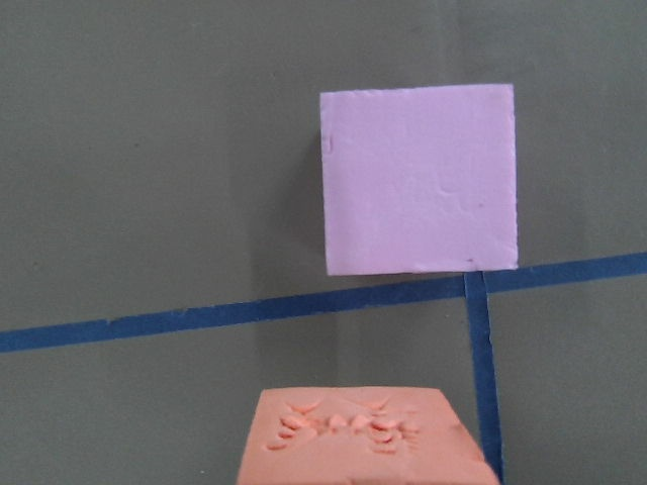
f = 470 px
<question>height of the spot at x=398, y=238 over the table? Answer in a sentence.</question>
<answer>It's 59 millimetres up.</answer>
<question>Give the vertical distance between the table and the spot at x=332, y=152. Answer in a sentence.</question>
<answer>Its height is 59 millimetres.</answer>
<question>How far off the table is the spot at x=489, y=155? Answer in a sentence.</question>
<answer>It's 59 millimetres up.</answer>
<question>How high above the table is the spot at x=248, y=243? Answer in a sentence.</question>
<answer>Its height is 0 millimetres.</answer>
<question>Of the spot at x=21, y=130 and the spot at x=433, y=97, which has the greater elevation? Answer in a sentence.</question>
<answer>The spot at x=433, y=97 is higher.</answer>
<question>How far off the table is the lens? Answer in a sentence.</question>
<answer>It's 211 millimetres up.</answer>
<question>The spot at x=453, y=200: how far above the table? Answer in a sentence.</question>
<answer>It's 59 millimetres up.</answer>
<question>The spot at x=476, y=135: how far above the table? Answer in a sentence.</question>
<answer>Its height is 59 millimetres.</answer>
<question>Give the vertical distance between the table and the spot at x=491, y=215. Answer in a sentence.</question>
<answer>It's 59 millimetres up.</answer>
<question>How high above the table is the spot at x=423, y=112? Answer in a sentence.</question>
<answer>It's 59 millimetres up.</answer>
